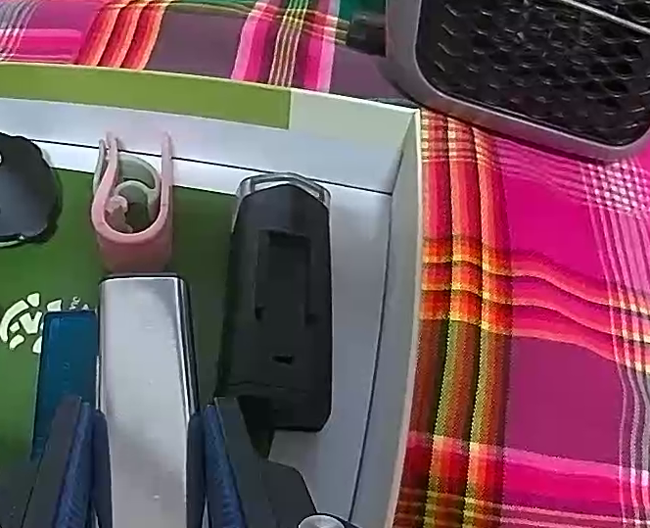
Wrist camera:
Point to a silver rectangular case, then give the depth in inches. (149,421), 4.5 inches
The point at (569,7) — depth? 6.7 inches or so.
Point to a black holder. (276,313)
